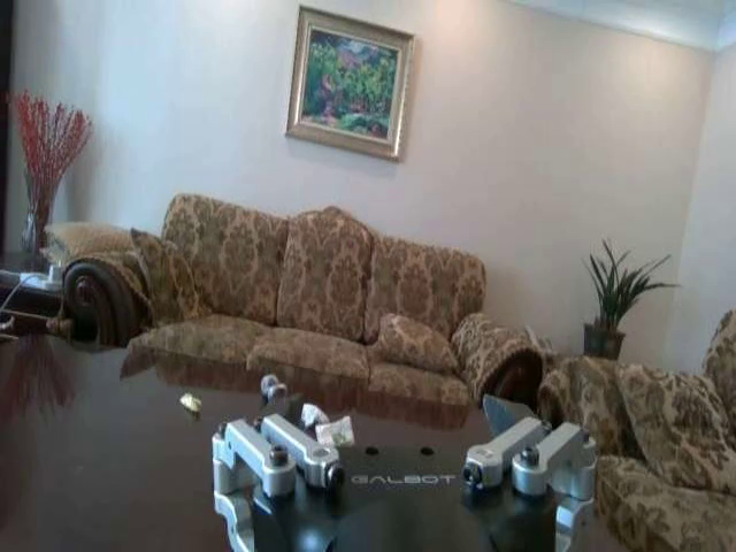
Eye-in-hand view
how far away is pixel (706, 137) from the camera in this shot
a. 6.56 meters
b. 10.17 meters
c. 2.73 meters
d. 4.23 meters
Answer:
c.
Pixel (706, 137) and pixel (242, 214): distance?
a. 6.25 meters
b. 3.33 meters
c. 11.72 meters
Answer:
b.
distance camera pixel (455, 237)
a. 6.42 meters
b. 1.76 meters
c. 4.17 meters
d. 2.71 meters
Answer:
d.
